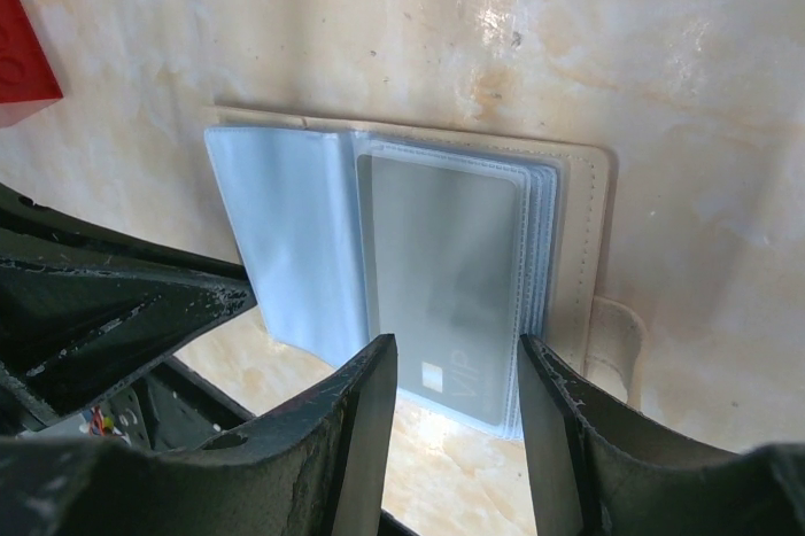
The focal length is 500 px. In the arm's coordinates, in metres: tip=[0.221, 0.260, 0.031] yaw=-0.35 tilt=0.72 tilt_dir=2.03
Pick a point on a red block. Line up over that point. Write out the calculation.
Red block: pixel (21, 90)
Spot straight below the gripper: (476, 327)
Offset right in the picture ≈ -0.261 m
Offset up in the picture ≈ 0.064 m
Picture right, in the arm's axes = (cos(yaw), sin(yaw)) = (cos(-0.35), sin(-0.35)) = (0.939, -0.343)
Picture up, in the arm's axes = (-sin(yaw), cos(yaw)) = (0.343, 0.939)
Move = offset right × picture right + offset up × picture up = -0.261 × (0.939, -0.343) + 0.064 × (0.343, 0.939) = (-0.223, 0.150) m
Target = tip + move = (0.221, 0.260) + (-0.223, 0.150) = (-0.002, 0.410) m
Length of the move = √((-0.223)² + 0.150²) = 0.269 m
Lined up before the move (within 0.02 m)? 0.269 ≥ 0.02, so no
